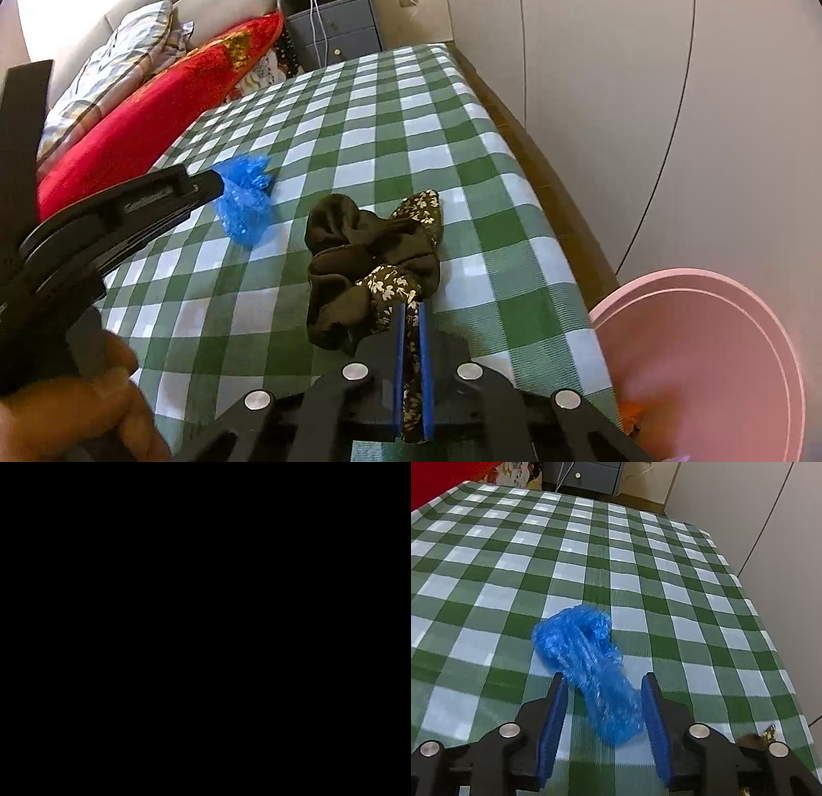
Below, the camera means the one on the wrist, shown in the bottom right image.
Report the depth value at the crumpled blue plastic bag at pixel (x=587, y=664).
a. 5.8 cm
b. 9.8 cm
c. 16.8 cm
c
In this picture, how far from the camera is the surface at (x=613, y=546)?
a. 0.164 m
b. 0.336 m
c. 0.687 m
b
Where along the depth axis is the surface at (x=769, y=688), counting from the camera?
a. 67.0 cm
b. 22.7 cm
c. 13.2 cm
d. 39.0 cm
b
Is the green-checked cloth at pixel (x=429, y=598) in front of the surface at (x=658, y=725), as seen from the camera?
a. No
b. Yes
a
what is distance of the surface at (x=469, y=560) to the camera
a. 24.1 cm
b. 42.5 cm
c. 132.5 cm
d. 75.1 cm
a
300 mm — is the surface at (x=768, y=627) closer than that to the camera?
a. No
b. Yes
a
